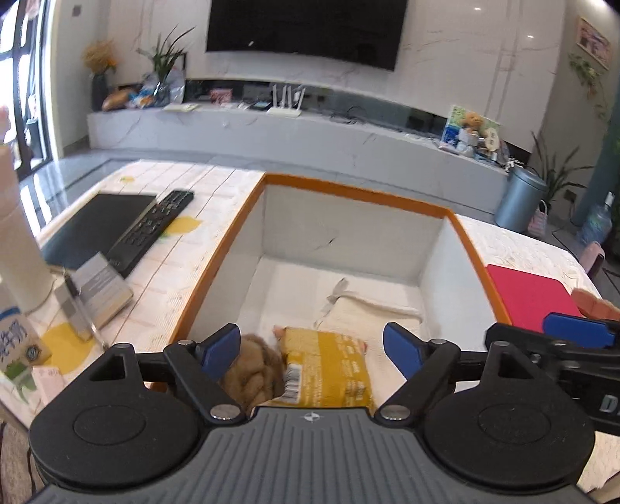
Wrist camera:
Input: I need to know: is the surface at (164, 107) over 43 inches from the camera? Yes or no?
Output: Yes.
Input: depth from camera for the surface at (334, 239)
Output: Around 12.4 inches.
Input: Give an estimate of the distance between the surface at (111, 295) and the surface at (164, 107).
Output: Around 68.2 inches.
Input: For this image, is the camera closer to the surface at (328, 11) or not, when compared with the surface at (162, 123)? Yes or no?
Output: Yes.
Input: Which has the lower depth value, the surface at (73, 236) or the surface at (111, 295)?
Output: The surface at (111, 295).
